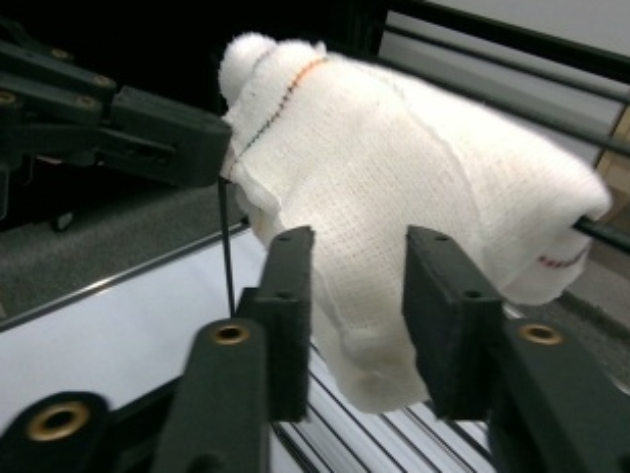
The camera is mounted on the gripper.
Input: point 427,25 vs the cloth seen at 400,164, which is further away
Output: Point 427,25
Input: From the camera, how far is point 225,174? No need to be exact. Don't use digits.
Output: Seven inches
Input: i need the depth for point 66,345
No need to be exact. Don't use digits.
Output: Fifteen inches
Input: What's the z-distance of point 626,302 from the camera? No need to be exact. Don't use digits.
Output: Fifty-one inches
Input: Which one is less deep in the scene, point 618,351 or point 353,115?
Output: Point 353,115
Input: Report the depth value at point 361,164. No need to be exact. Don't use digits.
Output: Six inches
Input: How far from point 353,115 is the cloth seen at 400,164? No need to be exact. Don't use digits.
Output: One inch
